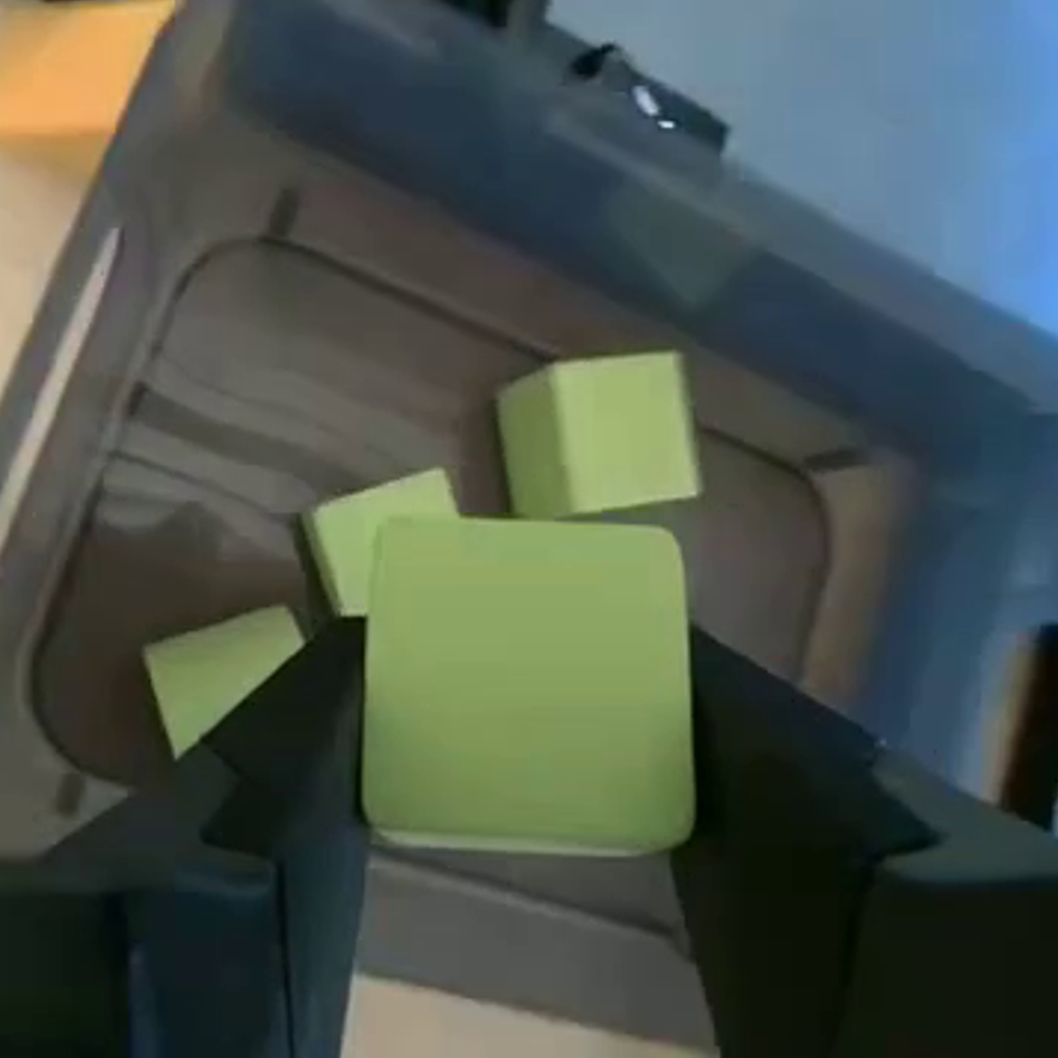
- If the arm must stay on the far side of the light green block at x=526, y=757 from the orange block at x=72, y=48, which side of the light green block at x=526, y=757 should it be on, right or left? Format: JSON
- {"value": "right"}
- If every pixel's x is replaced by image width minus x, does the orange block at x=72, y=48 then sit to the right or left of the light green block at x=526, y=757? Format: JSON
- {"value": "right"}
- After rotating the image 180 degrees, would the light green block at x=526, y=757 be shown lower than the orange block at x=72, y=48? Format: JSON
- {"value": "no"}
